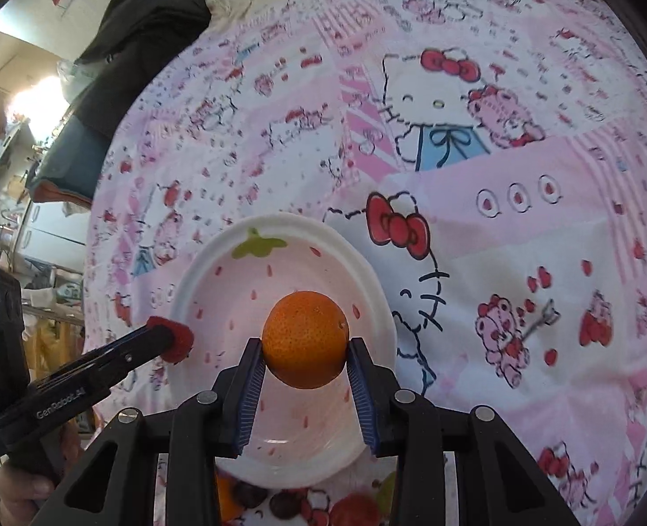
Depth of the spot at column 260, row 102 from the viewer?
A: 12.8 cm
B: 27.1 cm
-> B
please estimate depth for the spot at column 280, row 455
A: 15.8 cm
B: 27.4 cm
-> A
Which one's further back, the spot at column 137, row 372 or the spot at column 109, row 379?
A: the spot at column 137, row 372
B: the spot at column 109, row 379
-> A
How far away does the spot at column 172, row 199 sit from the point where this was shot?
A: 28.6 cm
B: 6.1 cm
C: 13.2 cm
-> A
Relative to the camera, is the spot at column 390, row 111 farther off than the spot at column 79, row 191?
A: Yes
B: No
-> B
